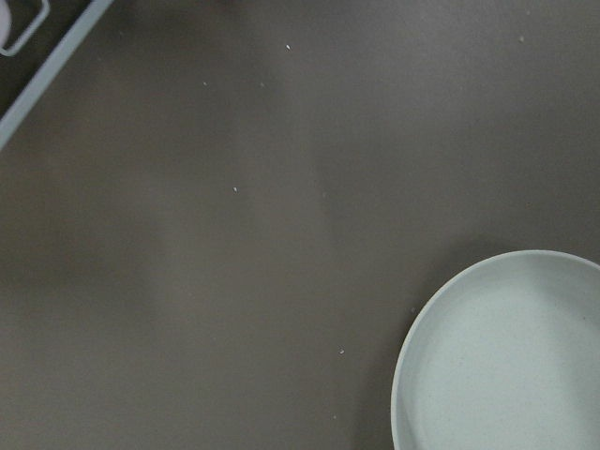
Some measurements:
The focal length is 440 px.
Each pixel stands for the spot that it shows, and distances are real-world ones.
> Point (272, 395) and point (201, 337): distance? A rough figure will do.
2 in
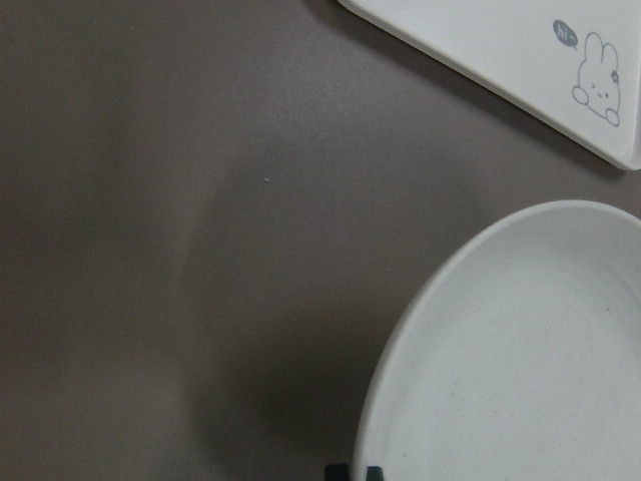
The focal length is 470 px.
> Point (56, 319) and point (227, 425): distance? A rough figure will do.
3 in
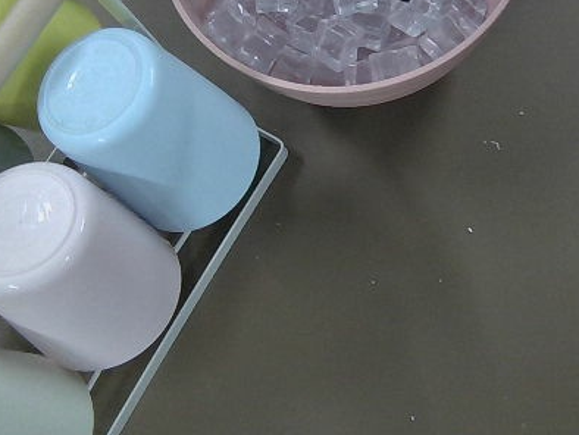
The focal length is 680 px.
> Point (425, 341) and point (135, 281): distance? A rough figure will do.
7 in
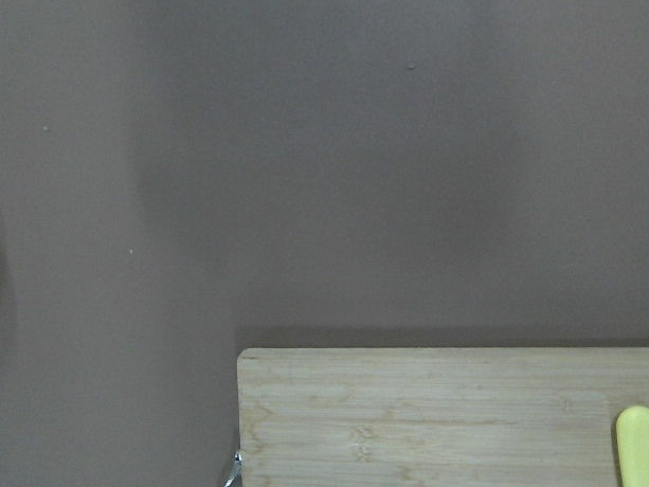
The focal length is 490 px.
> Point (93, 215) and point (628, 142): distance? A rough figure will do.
13 in
